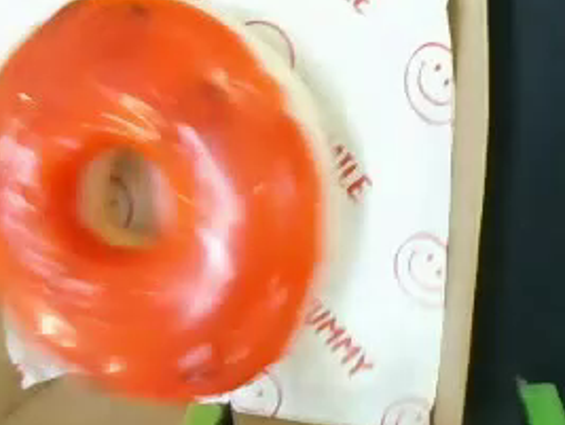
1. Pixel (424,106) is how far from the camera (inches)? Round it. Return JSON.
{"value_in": 7}
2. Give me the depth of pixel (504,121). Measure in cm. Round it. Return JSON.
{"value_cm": 17}
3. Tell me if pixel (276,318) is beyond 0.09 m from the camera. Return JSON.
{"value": true}
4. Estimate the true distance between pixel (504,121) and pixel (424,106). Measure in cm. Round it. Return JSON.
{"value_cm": 2}
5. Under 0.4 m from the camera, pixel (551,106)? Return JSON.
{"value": true}
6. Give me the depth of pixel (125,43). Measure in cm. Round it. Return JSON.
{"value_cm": 15}
